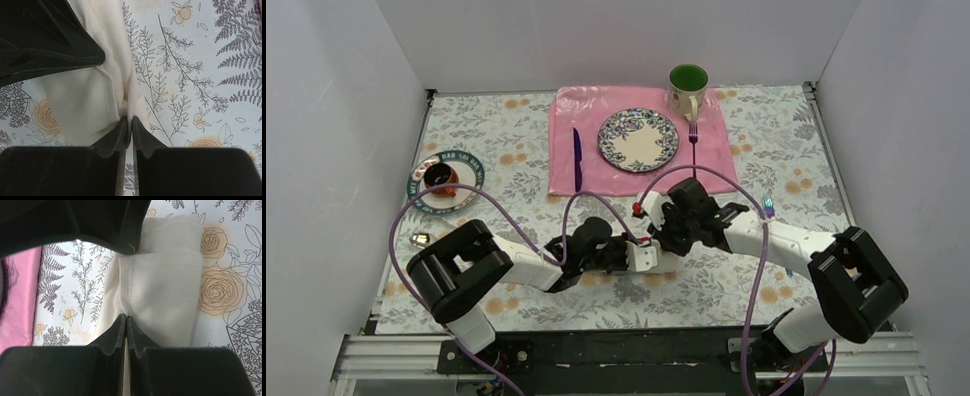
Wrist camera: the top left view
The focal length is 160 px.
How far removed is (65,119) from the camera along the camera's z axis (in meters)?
0.15

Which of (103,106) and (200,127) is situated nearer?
(103,106)

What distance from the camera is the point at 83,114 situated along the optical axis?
14.5 centimetres

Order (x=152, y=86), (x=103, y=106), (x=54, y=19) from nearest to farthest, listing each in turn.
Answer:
(x=54, y=19), (x=103, y=106), (x=152, y=86)

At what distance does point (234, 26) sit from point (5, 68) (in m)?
0.18

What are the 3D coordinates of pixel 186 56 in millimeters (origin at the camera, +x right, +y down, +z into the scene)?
(54, -42, 157)

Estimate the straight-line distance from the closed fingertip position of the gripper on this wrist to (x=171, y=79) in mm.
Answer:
59

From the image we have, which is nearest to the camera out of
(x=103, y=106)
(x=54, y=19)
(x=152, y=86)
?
(x=54, y=19)

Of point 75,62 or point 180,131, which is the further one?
point 180,131

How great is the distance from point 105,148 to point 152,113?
3.96 inches

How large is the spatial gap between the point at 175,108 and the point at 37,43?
0.14 meters

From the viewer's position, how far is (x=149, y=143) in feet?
0.28

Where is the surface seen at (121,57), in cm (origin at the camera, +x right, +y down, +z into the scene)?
(-0.9, -3.7, 14.1)

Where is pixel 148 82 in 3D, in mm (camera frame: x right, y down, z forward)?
(18, -17, 162)

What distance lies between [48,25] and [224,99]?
173 mm

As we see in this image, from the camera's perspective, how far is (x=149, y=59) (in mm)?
156

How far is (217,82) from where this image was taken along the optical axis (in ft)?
0.54

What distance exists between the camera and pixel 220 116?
175 mm

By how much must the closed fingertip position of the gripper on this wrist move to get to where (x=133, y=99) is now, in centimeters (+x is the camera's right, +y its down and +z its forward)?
(0.3, -1.9, -0.5)

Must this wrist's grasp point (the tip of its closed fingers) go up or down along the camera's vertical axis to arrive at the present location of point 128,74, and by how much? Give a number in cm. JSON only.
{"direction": "up", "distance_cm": 4.2}

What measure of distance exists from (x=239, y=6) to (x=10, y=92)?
0.771 ft

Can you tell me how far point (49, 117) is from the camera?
166 mm

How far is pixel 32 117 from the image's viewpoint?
0.543 feet

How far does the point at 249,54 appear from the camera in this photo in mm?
159

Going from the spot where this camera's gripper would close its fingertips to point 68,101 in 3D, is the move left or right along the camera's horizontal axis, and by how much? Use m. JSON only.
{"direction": "left", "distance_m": 0.055}

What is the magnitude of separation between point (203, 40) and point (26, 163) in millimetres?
168

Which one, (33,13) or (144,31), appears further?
(144,31)
